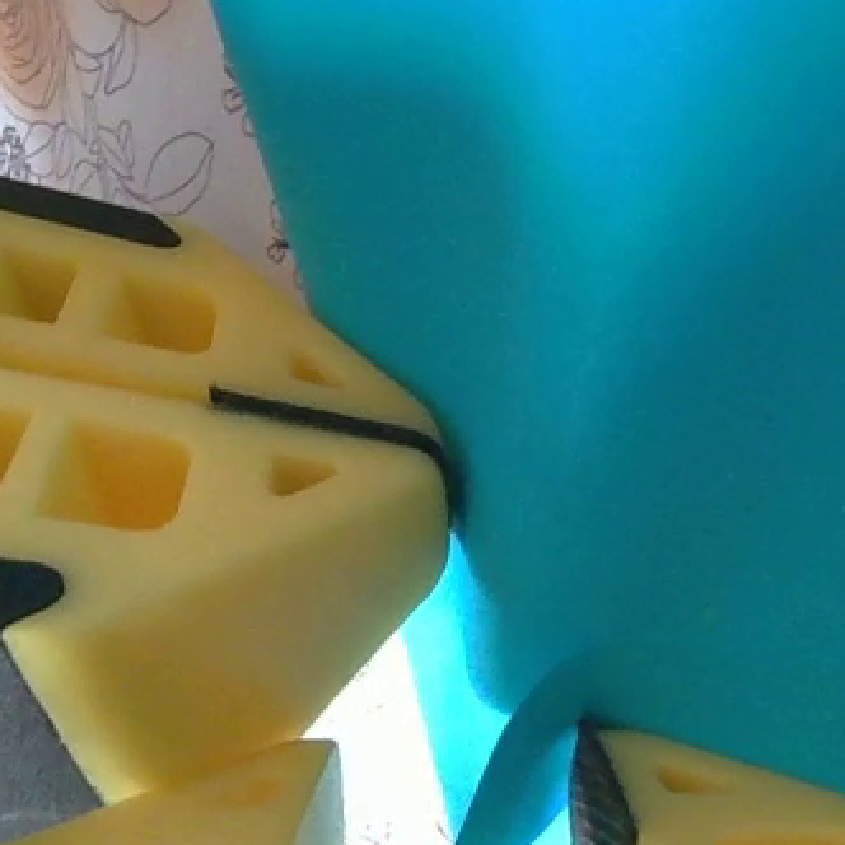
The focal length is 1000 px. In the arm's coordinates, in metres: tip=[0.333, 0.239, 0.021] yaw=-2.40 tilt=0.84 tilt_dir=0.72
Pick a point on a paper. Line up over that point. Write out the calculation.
Paper: at (831, 248)
Going straight down, the gripper lands at: (508, 748)
Offset right in the image ≈ 0.024 m
Offset up in the image ≈ 0.055 m
Image right, in the arm's axes = (cos(yaw), sin(yaw)) = (cos(-2.40), sin(-2.40)) = (-0.737, -0.675)
Image up, in the arm's axes = (-sin(yaw), cos(yaw)) = (0.675, -0.737)
Move = offset right * image right + offset up * image up = 0.024 * (-0.737, -0.675) + 0.055 * (0.675, -0.737) = (0.019, -0.057) m
New position = tip + move = (0.333, 0.239) + (0.019, -0.057) = (0.352, 0.182) m
Length of the move = sqrt(0.019^2 + (-0.057)^2) = 0.060 m
Lined up before the move (within 0.02 m)? 0.060 >= 0.02, so no
